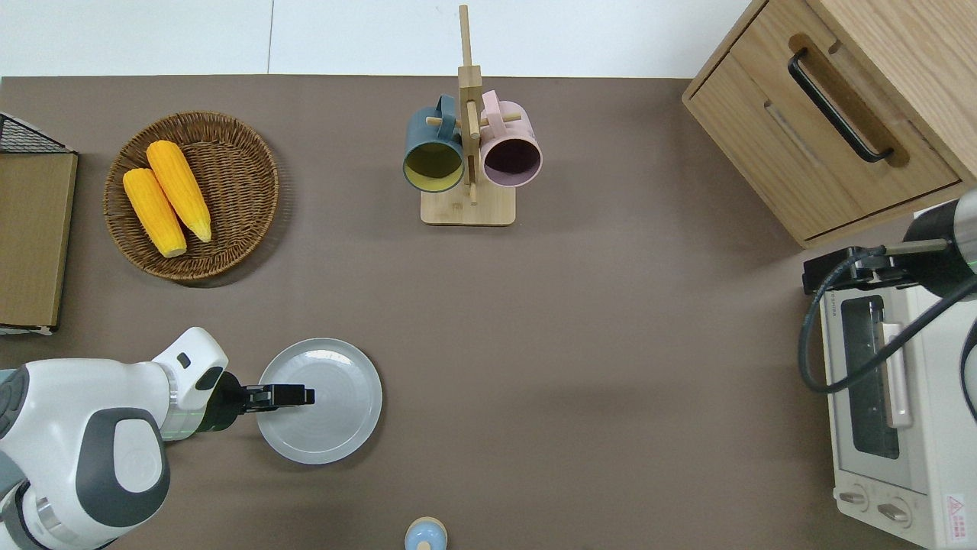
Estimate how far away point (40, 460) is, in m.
0.451
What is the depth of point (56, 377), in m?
0.475
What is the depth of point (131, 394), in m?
0.527
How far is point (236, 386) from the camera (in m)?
0.656
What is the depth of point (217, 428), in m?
0.646
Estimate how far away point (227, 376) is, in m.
0.654
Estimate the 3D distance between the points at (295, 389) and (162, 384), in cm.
17.0
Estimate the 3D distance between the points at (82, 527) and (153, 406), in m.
0.124
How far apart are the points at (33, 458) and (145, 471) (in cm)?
8.4
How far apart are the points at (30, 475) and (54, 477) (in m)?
0.020
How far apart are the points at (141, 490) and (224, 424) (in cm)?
16.2
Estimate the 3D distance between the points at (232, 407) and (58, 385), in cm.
19.5
